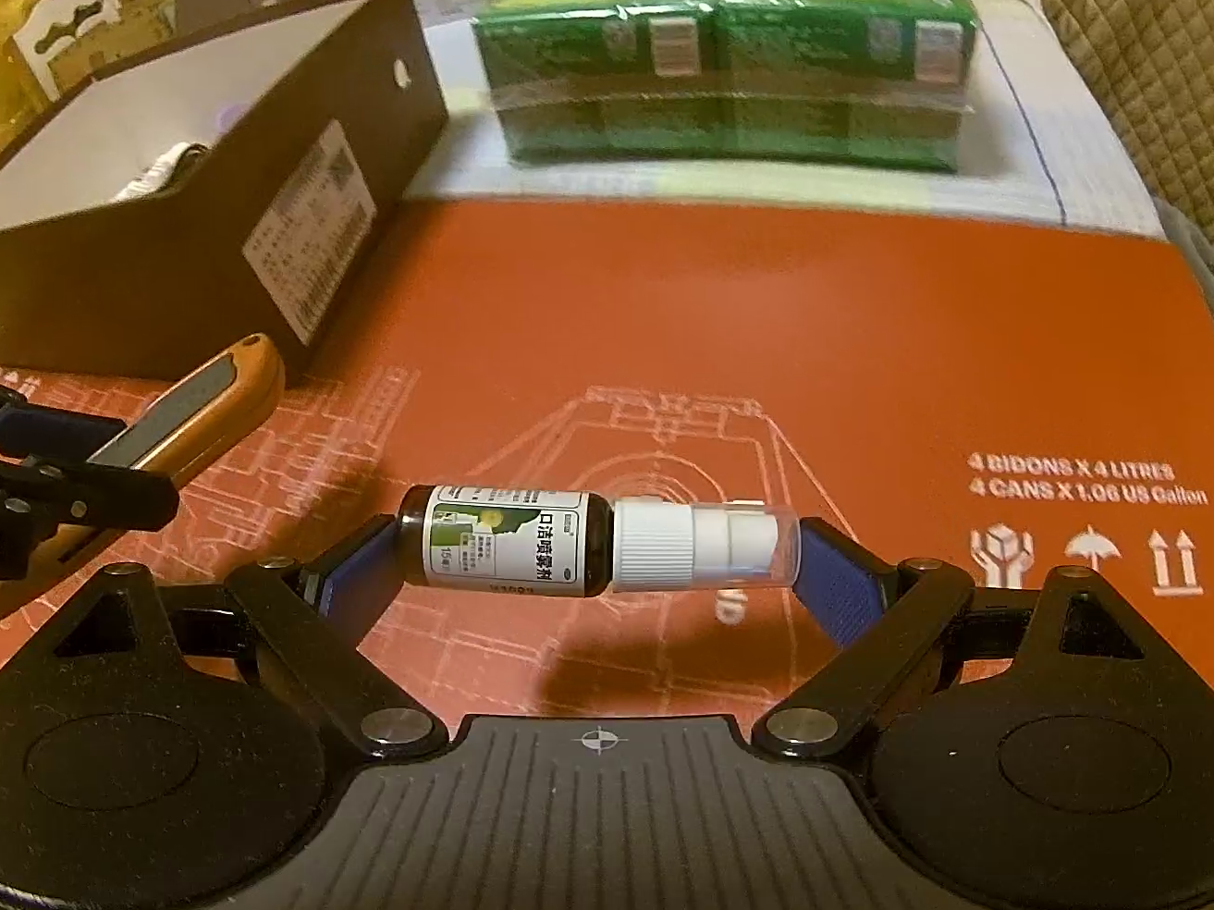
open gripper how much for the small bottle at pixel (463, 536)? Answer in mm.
About 19 millimetres
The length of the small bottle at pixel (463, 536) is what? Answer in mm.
About 78 millimetres
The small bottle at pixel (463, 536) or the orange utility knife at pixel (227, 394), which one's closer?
The small bottle
